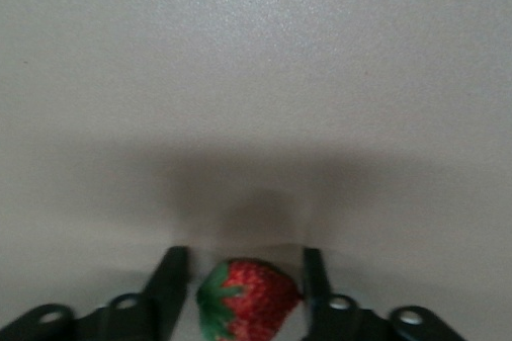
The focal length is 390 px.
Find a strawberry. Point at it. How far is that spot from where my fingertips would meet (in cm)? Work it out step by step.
Where the fingertips would meet: at (242, 270), depth ≈ 16.4 cm
Strawberry: at (247, 296), depth ≈ 13.1 cm
Ahead = object depth − fingertip depth = 13.1 − 16.4 = -3.3 cm
Right of the fingertips ≈ 0.4 cm
Down from the fingertips ≈ -0.3 cm
Distance = √(ahead² + right² + down²) = √((-3.3)² + 0.4² + (-0.3)²) = 3.3 cm
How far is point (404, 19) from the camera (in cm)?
14.3
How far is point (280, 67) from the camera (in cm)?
14.5
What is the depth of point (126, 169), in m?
0.149
